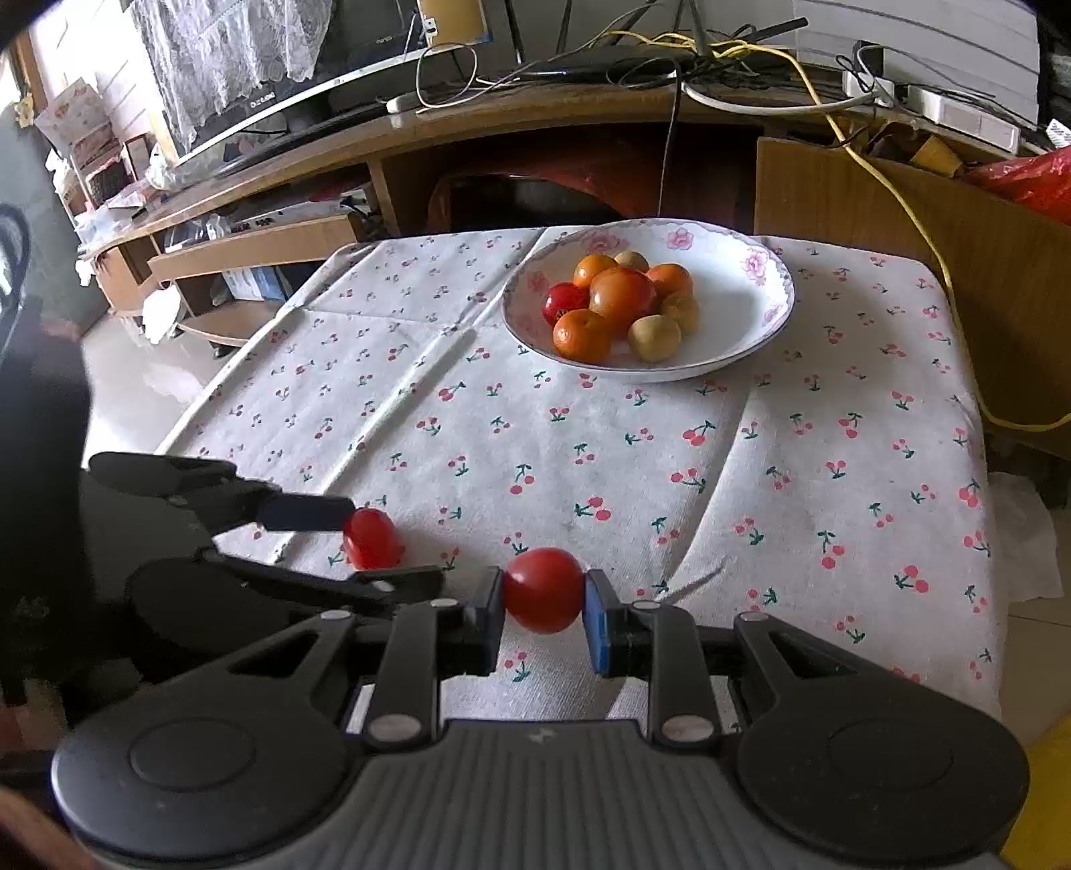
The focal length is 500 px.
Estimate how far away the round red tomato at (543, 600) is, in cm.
14.4
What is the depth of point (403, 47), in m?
0.494
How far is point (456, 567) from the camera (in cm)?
22.4
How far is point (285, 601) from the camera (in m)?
0.132
